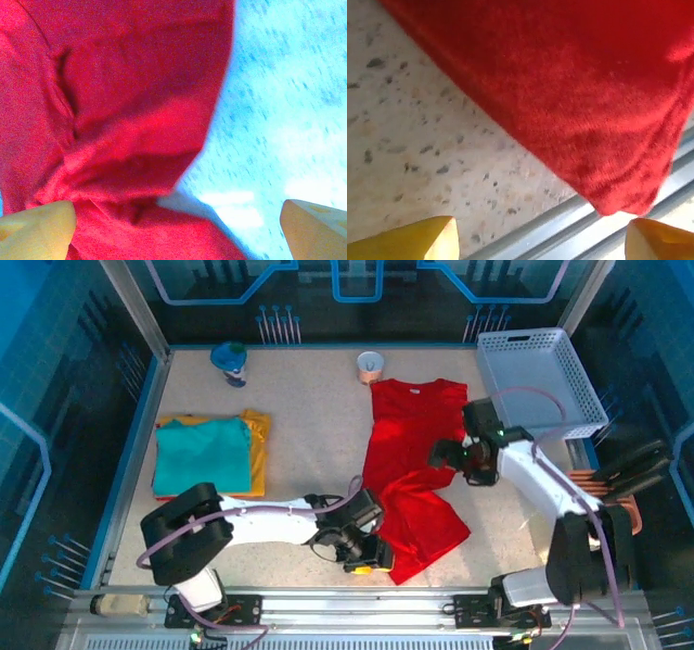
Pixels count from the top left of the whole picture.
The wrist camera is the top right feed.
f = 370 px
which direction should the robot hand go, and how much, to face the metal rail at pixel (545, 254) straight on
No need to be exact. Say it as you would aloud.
right: zero centimetres, then down: five centimetres
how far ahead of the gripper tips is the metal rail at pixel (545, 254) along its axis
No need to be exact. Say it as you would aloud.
four centimetres
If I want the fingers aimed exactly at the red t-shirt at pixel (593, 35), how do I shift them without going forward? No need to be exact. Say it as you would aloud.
right: one centimetre, then up: five centimetres
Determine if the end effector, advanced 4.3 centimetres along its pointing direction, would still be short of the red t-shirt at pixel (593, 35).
nope
